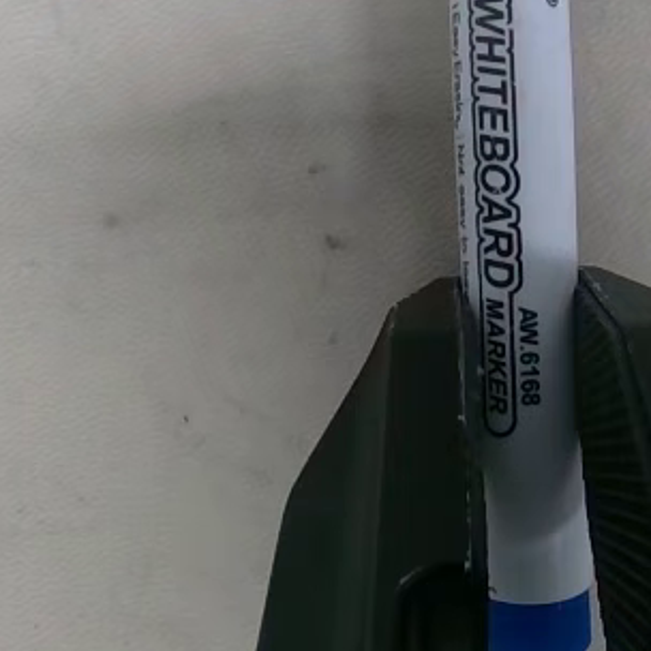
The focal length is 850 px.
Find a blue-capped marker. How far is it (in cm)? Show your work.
Pixel: (515, 97)
Endpoints: (457, 191), (575, 186)
Span in the image = sqrt((575 - 457)**2 + (191 - 186)**2) = 118 px
Physical span ~ 1.3 cm
Depth = focal length * physical span / span in the image = 850 * 1.3 / 118 = 9.4 cm
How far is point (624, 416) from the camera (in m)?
0.071
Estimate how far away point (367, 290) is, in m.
0.104
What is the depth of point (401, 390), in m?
0.071
